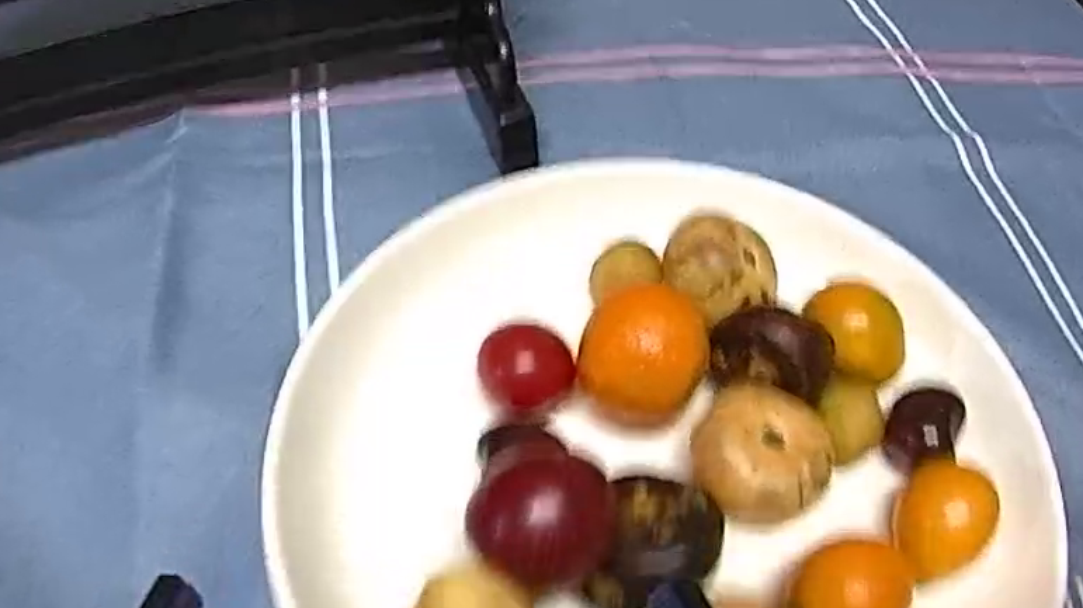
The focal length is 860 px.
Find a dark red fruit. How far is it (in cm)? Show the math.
Location: (542, 517)
Opposite edges: (467, 522), (614, 522)
Apparent span = 614 - 467 = 147 px
Real span ≈ 3.8 cm
Distance from the camera = focal length * real span / apparent span = 860 * 3.8 / 147 = 22.2 cm
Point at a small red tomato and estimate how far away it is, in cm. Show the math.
Location: (527, 365)
Opposite edges: (491, 334), (558, 402)
Apparent span = sqrt((558 - 491)^2 + (402 - 334)^2) = 95 px
Real span ≈ 3.0 cm
Distance from the camera = focal length * real span / apparent span = 860 * 3.0 / 95 = 27.2 cm
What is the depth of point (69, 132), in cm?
39.7
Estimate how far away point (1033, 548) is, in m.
0.221
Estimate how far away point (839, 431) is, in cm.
25.5
